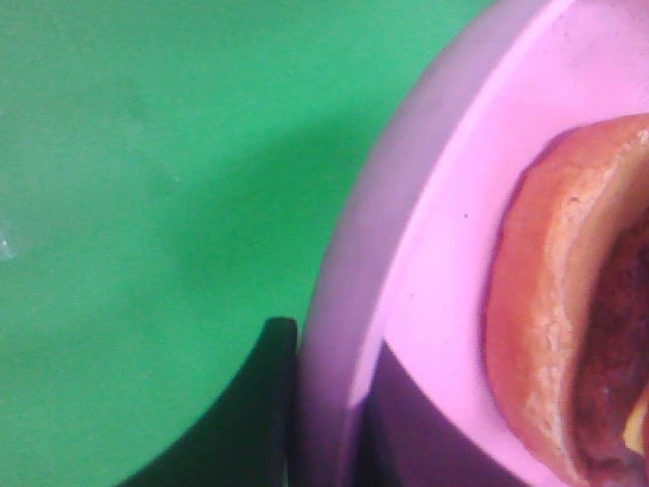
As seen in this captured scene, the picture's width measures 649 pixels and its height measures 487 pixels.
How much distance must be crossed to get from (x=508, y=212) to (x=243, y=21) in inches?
7.17

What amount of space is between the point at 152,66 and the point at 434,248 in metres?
0.178

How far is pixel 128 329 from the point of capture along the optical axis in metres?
0.279

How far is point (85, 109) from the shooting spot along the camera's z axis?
0.248 meters

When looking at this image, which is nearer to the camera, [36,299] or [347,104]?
[36,299]

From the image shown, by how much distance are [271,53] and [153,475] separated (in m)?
0.257

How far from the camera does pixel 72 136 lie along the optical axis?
0.247 metres

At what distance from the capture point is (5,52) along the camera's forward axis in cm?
23.1

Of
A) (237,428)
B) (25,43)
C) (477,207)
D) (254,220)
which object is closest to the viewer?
(237,428)

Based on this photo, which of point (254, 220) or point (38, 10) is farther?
point (254, 220)

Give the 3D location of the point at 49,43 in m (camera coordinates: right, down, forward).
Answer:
(-0.113, -0.082, 0.238)

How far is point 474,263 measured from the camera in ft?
0.500

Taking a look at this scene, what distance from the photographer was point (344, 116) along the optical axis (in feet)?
1.081

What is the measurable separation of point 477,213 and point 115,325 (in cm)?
19.0

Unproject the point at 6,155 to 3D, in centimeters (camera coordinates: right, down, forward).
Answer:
(-12.6, -3.5, 23.4)

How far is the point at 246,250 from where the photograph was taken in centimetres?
31.3

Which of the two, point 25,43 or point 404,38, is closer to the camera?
point 25,43

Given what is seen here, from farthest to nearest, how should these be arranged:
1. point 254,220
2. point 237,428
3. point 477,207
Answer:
point 254,220 → point 477,207 → point 237,428

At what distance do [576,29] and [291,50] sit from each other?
186 mm

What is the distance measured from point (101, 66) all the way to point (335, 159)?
13.4 cm

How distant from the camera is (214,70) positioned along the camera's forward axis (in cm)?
27.8

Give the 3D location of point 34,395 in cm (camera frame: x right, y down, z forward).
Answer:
(-12.5, 6.5, 26.2)

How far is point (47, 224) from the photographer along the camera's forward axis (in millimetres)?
249
